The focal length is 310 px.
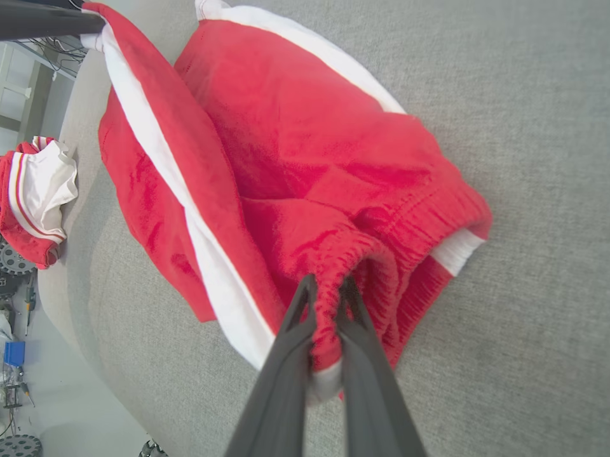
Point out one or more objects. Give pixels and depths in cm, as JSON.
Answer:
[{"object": "grey fabric bench", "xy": [582, 189], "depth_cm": 10.5}]

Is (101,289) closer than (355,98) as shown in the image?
No

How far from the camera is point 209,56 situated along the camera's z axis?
0.727ft

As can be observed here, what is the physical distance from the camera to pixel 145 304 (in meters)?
0.251

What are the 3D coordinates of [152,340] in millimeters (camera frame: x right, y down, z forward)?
(-113, 83, 239)

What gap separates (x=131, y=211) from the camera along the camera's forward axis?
0.218 m

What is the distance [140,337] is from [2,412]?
6.926 ft

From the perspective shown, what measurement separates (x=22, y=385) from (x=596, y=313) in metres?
2.178

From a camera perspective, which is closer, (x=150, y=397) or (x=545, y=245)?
(x=545, y=245)

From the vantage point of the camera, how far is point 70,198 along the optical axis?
0.374 metres

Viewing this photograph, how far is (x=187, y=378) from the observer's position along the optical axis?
20.8cm

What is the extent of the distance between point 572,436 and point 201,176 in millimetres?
169

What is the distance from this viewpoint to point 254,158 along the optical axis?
0.572 ft

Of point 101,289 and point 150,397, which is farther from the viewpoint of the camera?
point 101,289

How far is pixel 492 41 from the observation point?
0.437ft

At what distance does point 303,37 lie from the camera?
0.182 m

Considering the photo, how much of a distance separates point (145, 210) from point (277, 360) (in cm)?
17.9

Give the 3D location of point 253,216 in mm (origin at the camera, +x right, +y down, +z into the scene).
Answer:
(-24, -6, 150)
